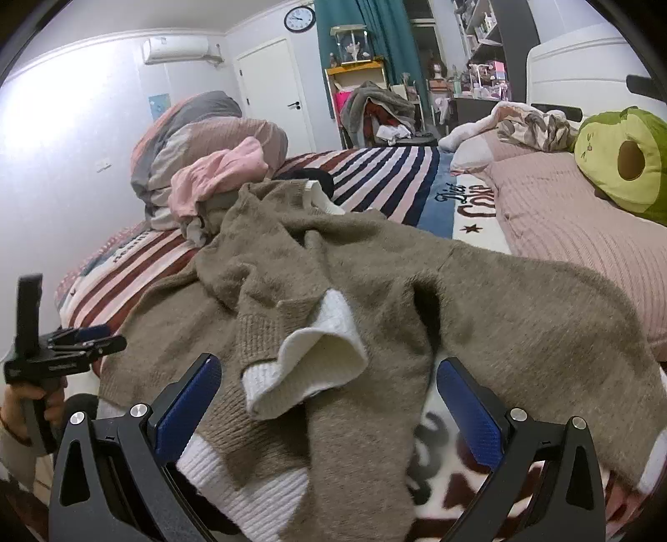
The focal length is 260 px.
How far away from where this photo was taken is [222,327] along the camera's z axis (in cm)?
28.4

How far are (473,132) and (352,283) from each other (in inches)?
37.82

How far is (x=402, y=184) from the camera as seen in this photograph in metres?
0.64

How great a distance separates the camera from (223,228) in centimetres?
44.2

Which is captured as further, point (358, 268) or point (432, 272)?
point (358, 268)

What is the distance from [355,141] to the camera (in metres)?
1.85

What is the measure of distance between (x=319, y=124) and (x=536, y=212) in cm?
311.9

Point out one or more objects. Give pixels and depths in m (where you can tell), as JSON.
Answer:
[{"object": "green avocado plush", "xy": [625, 163]}, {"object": "pink quilt", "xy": [575, 233]}, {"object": "brown knit sweater", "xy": [417, 292], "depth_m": 0.197}]

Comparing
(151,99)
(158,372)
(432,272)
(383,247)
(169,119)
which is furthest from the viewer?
(151,99)

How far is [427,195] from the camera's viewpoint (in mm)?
545

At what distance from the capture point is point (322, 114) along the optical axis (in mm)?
2647

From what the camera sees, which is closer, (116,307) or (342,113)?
(116,307)

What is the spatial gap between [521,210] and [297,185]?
40.3cm

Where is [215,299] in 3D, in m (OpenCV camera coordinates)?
(-0.150, 0.022, 0.323)

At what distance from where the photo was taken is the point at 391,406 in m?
0.16

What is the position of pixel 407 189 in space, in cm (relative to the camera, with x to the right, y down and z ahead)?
(20.6, -24.1, 60.3)

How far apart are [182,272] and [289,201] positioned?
0.773 ft

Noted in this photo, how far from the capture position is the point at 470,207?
1.481ft
